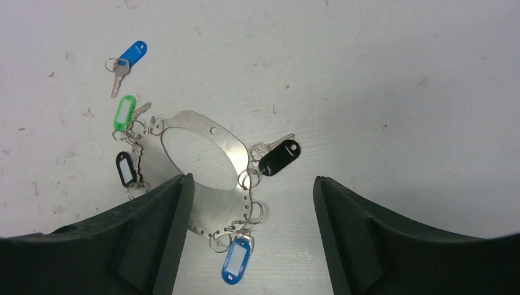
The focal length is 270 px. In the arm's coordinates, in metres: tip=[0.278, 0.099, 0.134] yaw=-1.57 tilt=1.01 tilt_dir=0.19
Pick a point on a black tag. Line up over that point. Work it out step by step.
Black tag: pixel (284, 153)
Going straight down, the gripper lands at: (290, 178)
Gap right in the image ≈ -0.006 m
Gap up in the image ≈ 0.025 m
Image right, in the arm's axes = (cos(yaw), sin(yaw)) = (cos(-1.57), sin(-1.57)) = (0.001, -1.000)
Image up, in the arm's axes = (-sin(yaw), cos(yaw)) = (1.000, 0.001)
Move = gap right × image right + gap up × image up = -0.006 × (0.001, -1.000) + 0.025 × (1.000, 0.001) = (0.025, 0.006) m
Goal = tip + move = (0.278, 0.099) + (0.025, 0.006) = (0.303, 0.105) m
Distance to move = √(0.025² + 0.006²) = 0.026 m
Lined up before the move (within 0.02 m)? 0.026 ≥ 0.02, so no
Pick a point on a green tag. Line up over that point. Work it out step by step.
Green tag: pixel (127, 104)
Going straight down, the gripper lands at: (290, 178)
Gap right in the image ≈ -0.209 m
Gap up in the image ≈ 0.094 m
Image right, in the arm's axes = (cos(yaw), sin(yaw)) = (cos(-1.57), sin(-1.57)) = (0.001, -1.000)
Image up, in the arm's axes = (-sin(yaw), cos(yaw)) = (1.000, 0.001)
Move = gap right × image right + gap up × image up = -0.209 × (0.001, -1.000) + 0.094 × (1.000, 0.001) = (0.094, 0.209) m
Goal = tip + move = (0.278, 0.099) + (0.094, 0.209) = (0.372, 0.308) m
Distance to move = √(0.094² + 0.209²) = 0.229 m
Lined up before the move (within 0.02 m)? 0.229 ≥ 0.02, so no
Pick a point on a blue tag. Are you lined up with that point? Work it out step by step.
Blue tag: pixel (136, 51)
Going straight down, the gripper lands at: (290, 178)
Gap right in the image ≈ -0.198 m
Gap up in the image ≈ 0.162 m
Image right, in the arm's axes = (cos(yaw), sin(yaw)) = (cos(-1.57), sin(-1.57)) = (0.001, -1.000)
Image up, in the arm's axes = (-sin(yaw), cos(yaw)) = (1.000, 0.001)
Move = gap right × image right + gap up × image up = -0.198 × (0.001, -1.000) + 0.162 × (1.000, 0.001) = (0.162, 0.198) m
Goal = tip + move = (0.278, 0.099) + (0.162, 0.198) = (0.440, 0.297) m
Distance to move = √(0.162² + 0.198²) = 0.256 m
Lined up (within 0.02 m)? 0.256 ≥ 0.02, so no
